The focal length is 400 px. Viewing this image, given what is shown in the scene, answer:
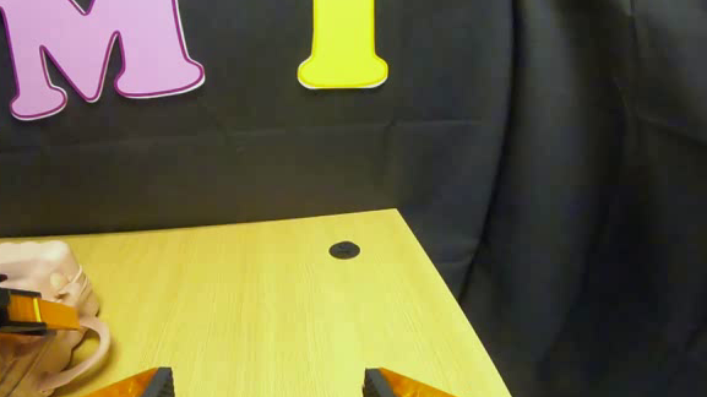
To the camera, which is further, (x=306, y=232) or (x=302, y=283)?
(x=306, y=232)

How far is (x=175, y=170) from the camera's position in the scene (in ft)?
2.235

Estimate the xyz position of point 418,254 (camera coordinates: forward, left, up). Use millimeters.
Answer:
(722, -124, -115)

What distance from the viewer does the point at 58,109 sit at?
20.79 inches

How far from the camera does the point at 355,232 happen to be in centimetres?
79.8

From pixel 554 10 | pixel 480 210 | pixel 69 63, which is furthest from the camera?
pixel 480 210

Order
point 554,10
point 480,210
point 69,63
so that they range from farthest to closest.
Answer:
1. point 480,210
2. point 554,10
3. point 69,63

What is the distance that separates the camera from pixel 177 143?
0.650 metres

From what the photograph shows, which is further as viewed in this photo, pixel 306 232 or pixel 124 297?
pixel 306 232

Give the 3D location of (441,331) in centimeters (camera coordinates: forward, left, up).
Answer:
(52.0, -13.3, -20.8)

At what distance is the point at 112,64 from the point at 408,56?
1.746ft

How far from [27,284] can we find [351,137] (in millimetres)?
618

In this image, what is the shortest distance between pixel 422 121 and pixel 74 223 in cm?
77.9

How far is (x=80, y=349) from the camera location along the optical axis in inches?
16.55

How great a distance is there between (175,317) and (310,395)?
0.256m

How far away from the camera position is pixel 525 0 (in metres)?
0.691

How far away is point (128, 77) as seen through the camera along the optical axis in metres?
0.547

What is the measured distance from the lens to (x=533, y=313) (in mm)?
877

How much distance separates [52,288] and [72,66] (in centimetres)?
41.8

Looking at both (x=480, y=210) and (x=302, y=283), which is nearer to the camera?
(x=302, y=283)

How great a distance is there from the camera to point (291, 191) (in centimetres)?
78.3

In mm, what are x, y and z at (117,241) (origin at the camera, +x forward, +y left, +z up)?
(712, 491, -105)

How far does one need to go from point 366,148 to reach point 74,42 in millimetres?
589
